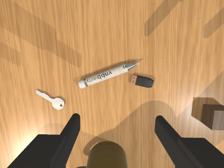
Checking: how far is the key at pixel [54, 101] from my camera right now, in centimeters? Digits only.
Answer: 28.6
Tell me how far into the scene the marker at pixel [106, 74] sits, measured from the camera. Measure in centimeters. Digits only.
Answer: 26.9
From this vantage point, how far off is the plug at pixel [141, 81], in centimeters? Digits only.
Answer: 27.8
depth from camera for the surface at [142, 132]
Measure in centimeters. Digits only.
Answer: 30.3
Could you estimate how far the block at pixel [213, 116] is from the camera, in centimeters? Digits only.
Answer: 26.5
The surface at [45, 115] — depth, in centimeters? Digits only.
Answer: 29.4
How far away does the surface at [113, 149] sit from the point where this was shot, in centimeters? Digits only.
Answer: 28.0
